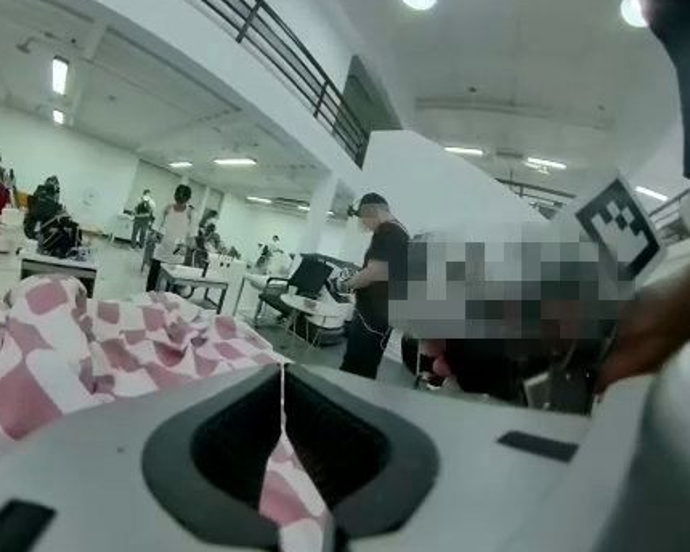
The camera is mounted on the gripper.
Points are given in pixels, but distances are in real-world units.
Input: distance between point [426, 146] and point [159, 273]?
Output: Roughly 4.43 m
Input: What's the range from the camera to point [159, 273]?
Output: Roughly 2.03 m
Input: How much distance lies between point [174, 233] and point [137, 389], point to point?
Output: Roughly 2.69 m
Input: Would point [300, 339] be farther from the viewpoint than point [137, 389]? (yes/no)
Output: Yes
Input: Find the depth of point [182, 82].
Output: Roughly 1.87 m
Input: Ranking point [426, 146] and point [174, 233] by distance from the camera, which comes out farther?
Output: Point [426, 146]
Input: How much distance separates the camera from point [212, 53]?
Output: Roughly 1.36 m
